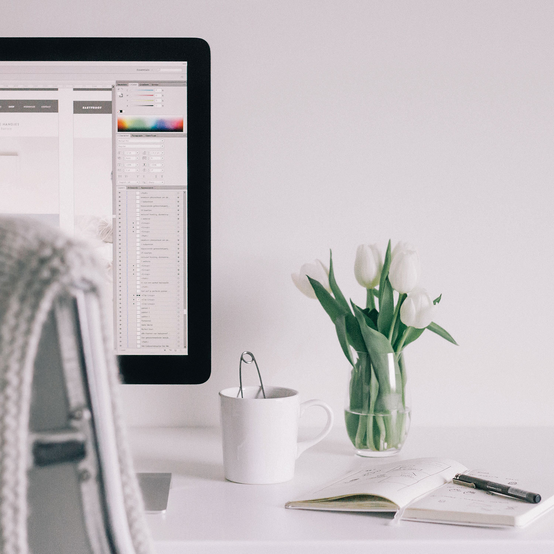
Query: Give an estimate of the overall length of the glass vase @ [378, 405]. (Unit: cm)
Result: Maybe 11.3 cm.
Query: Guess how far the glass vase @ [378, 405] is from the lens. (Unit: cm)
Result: 98.9 cm.
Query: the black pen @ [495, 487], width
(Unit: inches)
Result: Roughly 0.4 in.
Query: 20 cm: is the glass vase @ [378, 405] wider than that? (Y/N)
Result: N
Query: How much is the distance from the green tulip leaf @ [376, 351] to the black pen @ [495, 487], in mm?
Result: That's roughly 218 mm.
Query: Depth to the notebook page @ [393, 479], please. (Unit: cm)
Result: It's roughly 83.0 cm from the lens.
